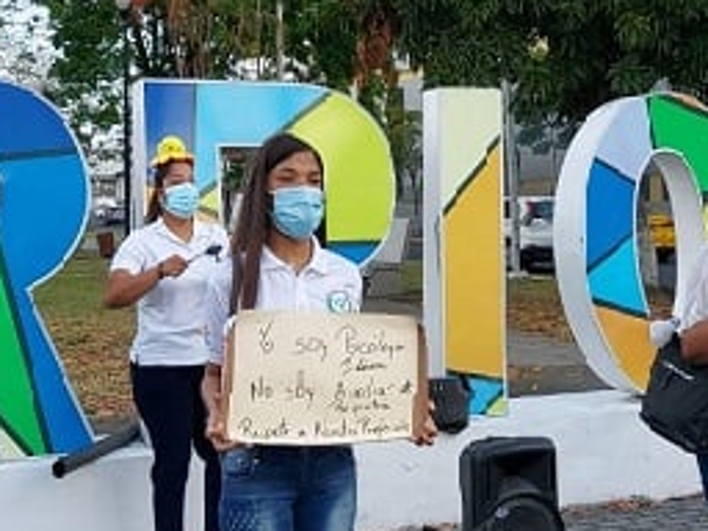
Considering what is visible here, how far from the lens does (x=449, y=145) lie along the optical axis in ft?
21.9

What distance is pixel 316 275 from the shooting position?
3.60 metres

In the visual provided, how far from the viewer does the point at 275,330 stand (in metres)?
3.47

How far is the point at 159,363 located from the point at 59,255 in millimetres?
912

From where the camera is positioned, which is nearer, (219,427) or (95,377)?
(219,427)

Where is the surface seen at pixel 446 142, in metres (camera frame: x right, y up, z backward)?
(0.48, 0.64, -6.68)

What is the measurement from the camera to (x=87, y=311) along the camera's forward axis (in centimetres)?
1947

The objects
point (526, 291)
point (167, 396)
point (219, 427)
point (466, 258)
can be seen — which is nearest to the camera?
point (219, 427)

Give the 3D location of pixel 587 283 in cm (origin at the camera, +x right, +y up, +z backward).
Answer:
(125, -10, -679)

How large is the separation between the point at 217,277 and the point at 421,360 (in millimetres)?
622

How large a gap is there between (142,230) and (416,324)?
2409 millimetres

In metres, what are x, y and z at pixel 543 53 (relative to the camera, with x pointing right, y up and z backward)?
(2.12, 2.37, -14.21)

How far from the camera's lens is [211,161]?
6414mm

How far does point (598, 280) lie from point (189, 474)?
236 cm

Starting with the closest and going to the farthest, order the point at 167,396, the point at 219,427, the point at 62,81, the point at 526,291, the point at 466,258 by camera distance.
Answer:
1. the point at 219,427
2. the point at 167,396
3. the point at 466,258
4. the point at 526,291
5. the point at 62,81

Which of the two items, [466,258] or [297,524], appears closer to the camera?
[297,524]

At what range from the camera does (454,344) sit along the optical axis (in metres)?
6.84

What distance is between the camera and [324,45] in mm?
23893

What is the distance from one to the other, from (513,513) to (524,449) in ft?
0.91

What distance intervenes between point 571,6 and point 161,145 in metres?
8.13

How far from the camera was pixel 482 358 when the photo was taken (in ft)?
22.8

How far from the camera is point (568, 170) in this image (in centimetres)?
677
